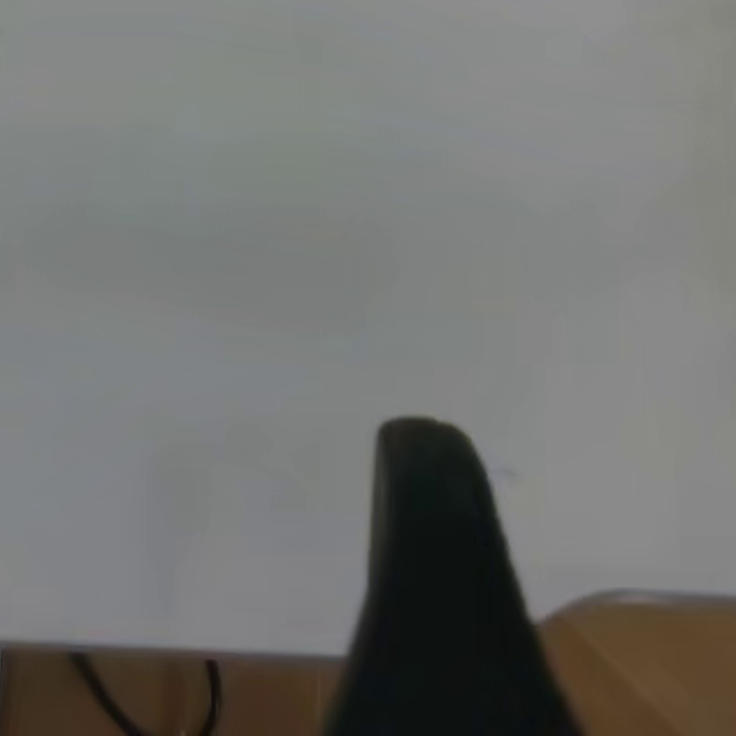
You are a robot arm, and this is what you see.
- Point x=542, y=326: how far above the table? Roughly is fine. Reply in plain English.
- It's 0 inches up.
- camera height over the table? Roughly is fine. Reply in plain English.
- It's 19 inches up.
